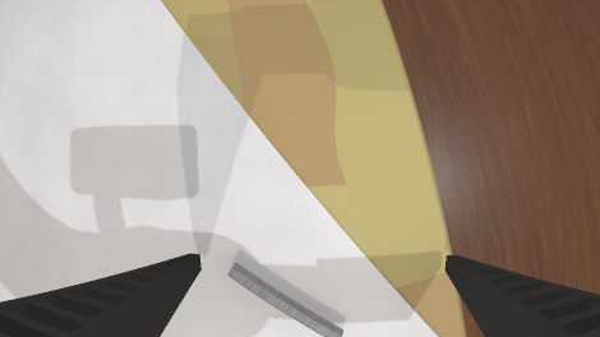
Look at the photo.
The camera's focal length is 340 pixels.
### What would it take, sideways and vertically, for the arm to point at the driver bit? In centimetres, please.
1.5 to the left / 1.5 down

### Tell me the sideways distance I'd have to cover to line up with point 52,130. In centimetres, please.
14.0 to the left

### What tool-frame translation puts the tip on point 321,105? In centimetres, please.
0.1 to the left / 6.4 up / 1.7 forward

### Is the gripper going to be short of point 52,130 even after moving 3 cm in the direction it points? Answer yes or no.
No

